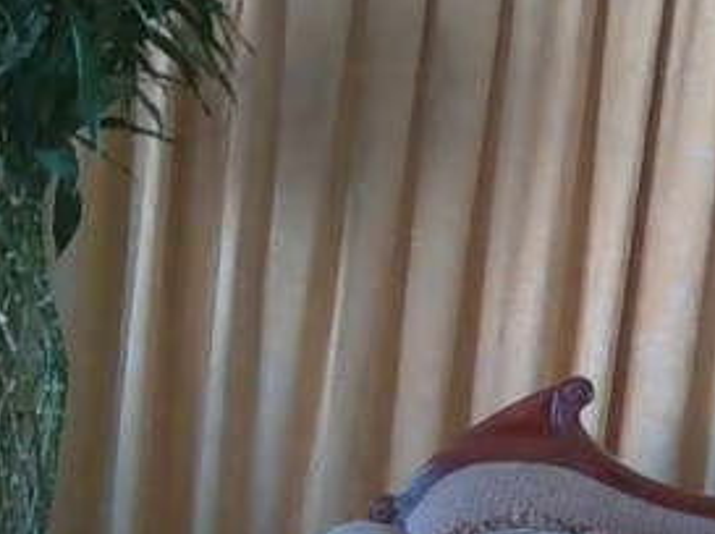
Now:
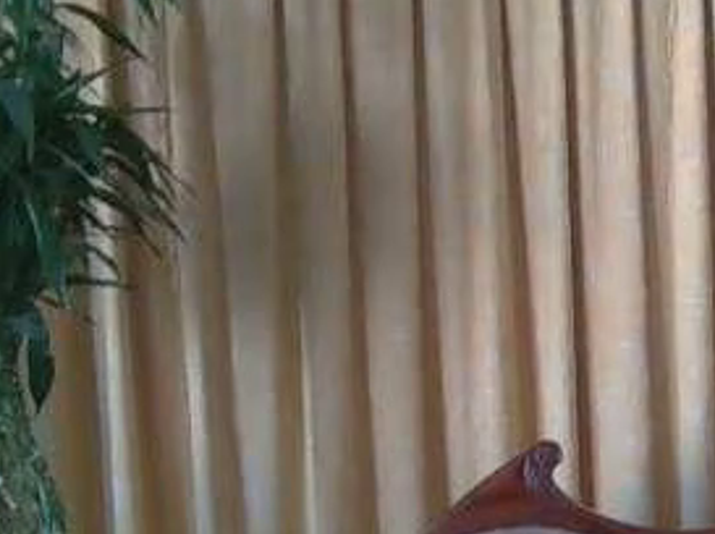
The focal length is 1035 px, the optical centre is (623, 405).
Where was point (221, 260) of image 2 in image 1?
[274, 132]
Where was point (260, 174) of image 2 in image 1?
[329, 48]
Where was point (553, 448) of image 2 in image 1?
[586, 386]
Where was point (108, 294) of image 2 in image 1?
[151, 146]
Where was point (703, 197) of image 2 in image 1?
out of view
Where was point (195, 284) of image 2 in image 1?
[243, 152]
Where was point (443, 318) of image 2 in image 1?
[494, 231]
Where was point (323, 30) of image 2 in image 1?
out of view
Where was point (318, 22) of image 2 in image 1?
out of view
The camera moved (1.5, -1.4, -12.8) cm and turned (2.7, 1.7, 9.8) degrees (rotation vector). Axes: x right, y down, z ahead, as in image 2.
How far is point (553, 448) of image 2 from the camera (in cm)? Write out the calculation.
Same point in image 1: (586, 386)
Lens distortion: small
Corrected for the turn = (586, 386) rotated by (-2.7, -1.7, -9.8) degrees = (557, 444)
Shift in x = 557 − 553 = 4 px, too small to triangulate
Depth ≈ 200.0 cm
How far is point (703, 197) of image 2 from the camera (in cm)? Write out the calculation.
Same point in image 1: out of view, so can't triangulate
Depth ≈ 251.1 cm
